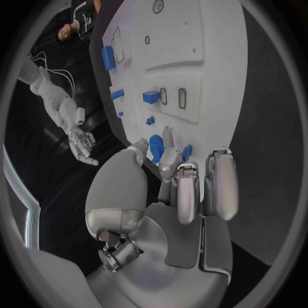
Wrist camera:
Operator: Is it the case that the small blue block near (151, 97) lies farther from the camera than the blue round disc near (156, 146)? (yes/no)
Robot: No
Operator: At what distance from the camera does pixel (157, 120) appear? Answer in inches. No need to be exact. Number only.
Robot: 8
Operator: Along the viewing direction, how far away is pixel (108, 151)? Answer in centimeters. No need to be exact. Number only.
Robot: 99
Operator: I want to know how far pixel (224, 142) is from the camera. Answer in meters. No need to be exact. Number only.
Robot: 0.10
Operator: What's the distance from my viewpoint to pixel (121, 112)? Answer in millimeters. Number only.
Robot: 280
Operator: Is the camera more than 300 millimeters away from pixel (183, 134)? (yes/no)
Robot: No
